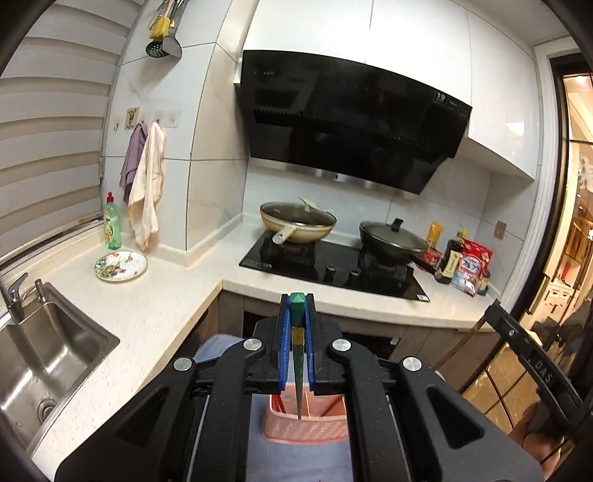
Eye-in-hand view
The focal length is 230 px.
### What's the camera-distance offset of point (450,163) beyond point (232,353)?
roughly 0.954 m

### What's the camera-distance offset of point (271,198) beyond the pink utensil basket at (306,426)?
roughly 0.942 m

### What's the camera-distance offset of point (315,140) beyond point (457,330)?
roughly 0.236 m

### What's the camera-distance offset of point (374,193) beyond point (404,324)?
roughly 0.426 m

### In the actual world, point (450,163) is how far from the pink utensil basket at (306,426)?
roughly 1.354 m

### Estimate, in the real 3D scene, the distance from point (374,193) to point (404,324).
roughly 0.696 m

